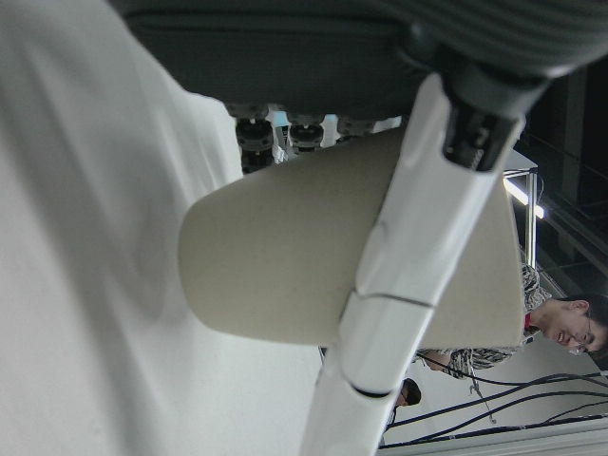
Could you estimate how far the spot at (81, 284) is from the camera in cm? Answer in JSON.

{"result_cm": 15.0}

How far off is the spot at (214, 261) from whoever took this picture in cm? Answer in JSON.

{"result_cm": 12.7}

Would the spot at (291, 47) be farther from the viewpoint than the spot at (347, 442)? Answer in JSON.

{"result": false}

